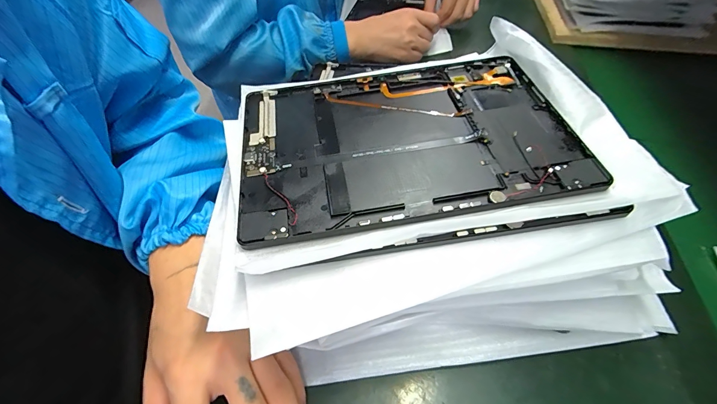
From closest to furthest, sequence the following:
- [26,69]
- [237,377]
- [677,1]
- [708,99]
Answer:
[26,69] → [237,377] → [677,1] → [708,99]

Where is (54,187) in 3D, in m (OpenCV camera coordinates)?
(-0.184, -0.009, 0.208)

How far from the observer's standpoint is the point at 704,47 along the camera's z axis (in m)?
0.472

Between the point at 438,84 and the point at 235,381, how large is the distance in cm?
26.6

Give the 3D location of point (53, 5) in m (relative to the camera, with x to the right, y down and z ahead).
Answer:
(-0.179, -0.115, 0.201)

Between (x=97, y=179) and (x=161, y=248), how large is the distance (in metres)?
0.068

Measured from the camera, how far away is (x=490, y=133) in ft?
0.810

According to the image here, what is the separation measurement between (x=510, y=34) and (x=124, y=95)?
324 millimetres

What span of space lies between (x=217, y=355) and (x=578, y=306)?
24.0 centimetres

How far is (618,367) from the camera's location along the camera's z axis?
0.245 m

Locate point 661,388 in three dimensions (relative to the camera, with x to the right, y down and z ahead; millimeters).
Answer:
(208, 128, 236)

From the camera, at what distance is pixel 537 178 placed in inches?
8.84

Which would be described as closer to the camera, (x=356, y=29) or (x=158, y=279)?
(x=158, y=279)

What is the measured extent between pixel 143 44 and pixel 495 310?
341 mm

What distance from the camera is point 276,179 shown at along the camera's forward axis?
238 millimetres

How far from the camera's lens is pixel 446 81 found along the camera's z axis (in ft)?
0.951

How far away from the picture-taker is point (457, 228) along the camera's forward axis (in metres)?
0.205

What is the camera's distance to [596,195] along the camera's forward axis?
0.211 meters

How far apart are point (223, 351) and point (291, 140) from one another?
15.4cm

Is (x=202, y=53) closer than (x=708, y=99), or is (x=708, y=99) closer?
(x=202, y=53)

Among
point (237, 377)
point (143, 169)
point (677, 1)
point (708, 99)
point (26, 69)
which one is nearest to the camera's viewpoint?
point (26, 69)

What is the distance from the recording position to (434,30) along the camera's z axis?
1.661ft

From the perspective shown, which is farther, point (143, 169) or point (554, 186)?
point (143, 169)
